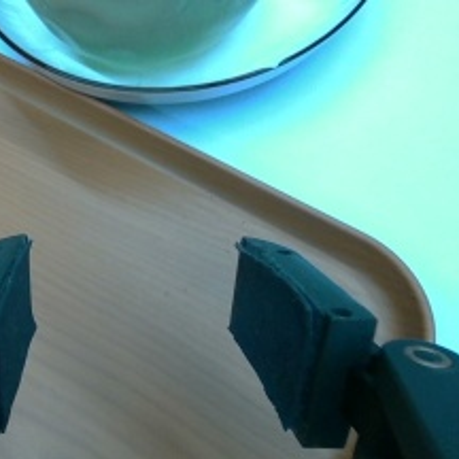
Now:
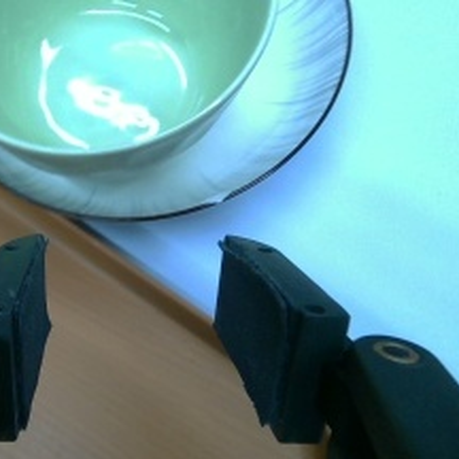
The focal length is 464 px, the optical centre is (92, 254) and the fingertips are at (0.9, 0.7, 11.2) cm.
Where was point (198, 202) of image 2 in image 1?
[252, 69]
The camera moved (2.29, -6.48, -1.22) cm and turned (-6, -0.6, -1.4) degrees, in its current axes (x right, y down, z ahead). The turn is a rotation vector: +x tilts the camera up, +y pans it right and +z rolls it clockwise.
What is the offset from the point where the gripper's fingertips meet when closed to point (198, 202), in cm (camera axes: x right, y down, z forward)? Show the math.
Match in image 1: (252, 69)
Lens distortion: small
With the camera's turn undone = (252, 69) rotated by (6, 0.6, 1.4) degrees = (271, 13)
Disparity in y = 13 − 202 = -189 px
Pixels from centre = 13 − 254 = -241 px
Depth = (focal length × move down − pixels from centre × move ahead) / disparity = (464 × (-6.48) − (-241) × (-1.22)) / (-189) = (-3006.72 − 294.02) / (-189) = -3300.74 / (-189) = 17.5 cm
Right of the camera = (x − centre x) × depth / focal length = (198 − 92) × 17.5 / 464 = 4.0 cm
Down from the camera = (y − centre y) × depth / focal length = (202 − 254) × 17.5 / 464 = -2.0 cm
From the fingertips = (right, down, depth) − fingertips = (4.0, -2.0, 17.5) − (0.9, 0.7, 11.2) = (3.1, -2.7, 6.3) cm
If I closed now, would that point be between the fingertips? no
